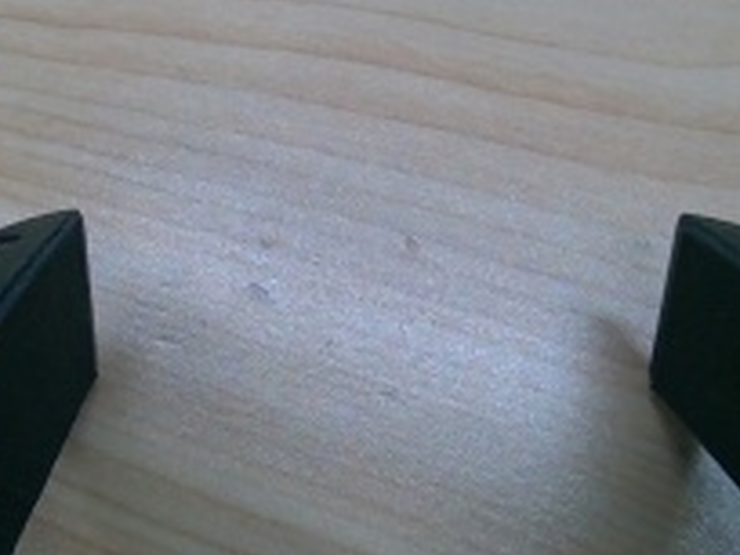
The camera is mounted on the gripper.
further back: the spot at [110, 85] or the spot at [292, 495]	the spot at [110, 85]
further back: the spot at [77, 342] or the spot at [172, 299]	the spot at [172, 299]
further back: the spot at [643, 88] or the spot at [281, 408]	the spot at [643, 88]
